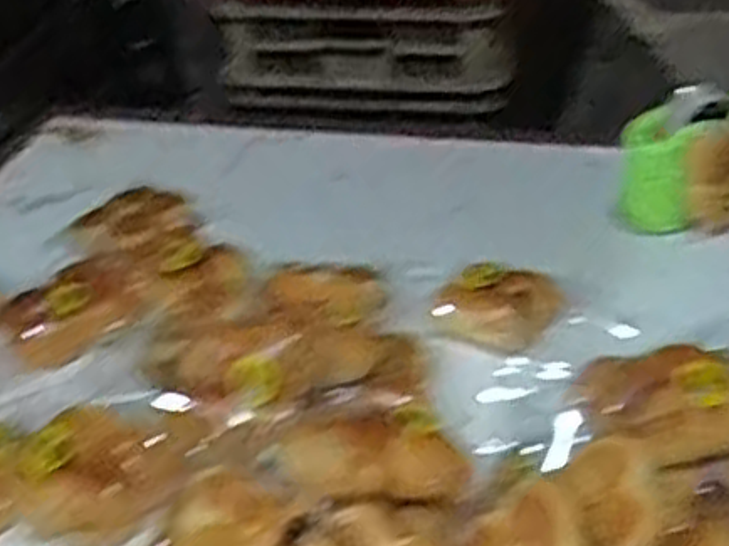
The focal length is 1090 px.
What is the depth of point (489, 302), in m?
1.010
